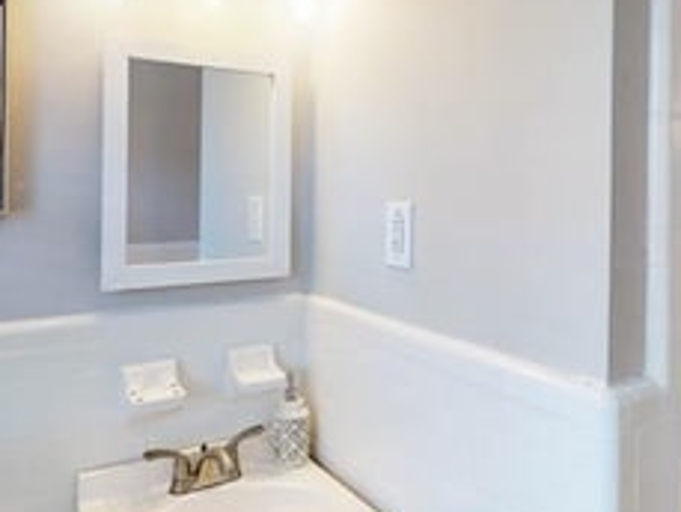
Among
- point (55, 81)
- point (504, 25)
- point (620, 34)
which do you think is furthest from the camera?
point (55, 81)

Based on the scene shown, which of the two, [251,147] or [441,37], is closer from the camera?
[441,37]

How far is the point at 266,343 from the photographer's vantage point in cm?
160

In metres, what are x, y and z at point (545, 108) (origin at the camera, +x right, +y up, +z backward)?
(0.33, 0.24, -0.98)

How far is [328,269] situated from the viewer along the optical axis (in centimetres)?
158

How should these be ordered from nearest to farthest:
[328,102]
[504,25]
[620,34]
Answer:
[620,34]
[504,25]
[328,102]

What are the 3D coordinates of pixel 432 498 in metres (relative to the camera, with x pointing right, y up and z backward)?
(0.18, -0.44, -1.27)

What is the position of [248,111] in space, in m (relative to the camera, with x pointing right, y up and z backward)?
(-0.22, 0.36, -1.53)

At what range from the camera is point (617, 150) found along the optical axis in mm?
900

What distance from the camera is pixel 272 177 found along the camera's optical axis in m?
1.56

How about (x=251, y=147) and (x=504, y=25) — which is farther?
(x=251, y=147)

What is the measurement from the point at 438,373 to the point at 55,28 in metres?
1.04

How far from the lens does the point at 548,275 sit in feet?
3.30

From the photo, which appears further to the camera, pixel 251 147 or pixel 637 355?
pixel 251 147

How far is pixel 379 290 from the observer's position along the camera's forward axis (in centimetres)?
140

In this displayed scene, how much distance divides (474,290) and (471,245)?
8cm

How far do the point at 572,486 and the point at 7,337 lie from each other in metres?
1.08

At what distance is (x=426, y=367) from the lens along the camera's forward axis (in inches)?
49.1

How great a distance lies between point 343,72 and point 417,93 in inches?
11.9

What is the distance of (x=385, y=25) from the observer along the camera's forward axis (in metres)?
1.32

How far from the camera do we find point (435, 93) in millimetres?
1195

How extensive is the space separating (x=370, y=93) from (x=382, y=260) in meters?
0.37

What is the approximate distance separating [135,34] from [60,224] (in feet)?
1.44
